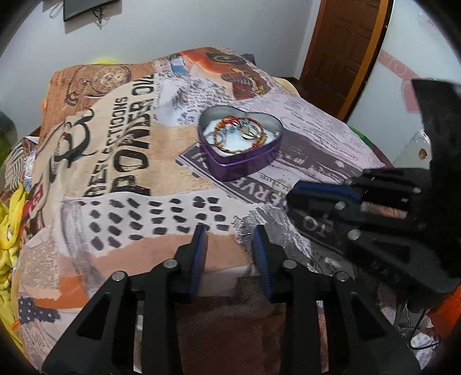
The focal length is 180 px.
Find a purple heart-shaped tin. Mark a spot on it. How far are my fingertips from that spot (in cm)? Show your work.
Where the fingertips would meet: pixel (230, 232), depth ≈ 13.1 cm
Purple heart-shaped tin: pixel (245, 164), depth ≈ 17.3 cm
Ahead = object depth − fingertip depth = 17.3 − 13.1 = 4.2 cm
Right of the fingertips ≈ 1.4 cm
Down from the fingertips ≈ -5.6 cm
Distance = √(ahead² + right² + down²) = √(4.2² + 1.4² + (-5.6)²) = 7.1 cm
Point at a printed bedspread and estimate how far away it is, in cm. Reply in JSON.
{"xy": [130, 161], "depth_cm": 16.2}
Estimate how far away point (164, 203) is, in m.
0.148
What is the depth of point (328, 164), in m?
0.197
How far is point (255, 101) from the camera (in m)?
0.287
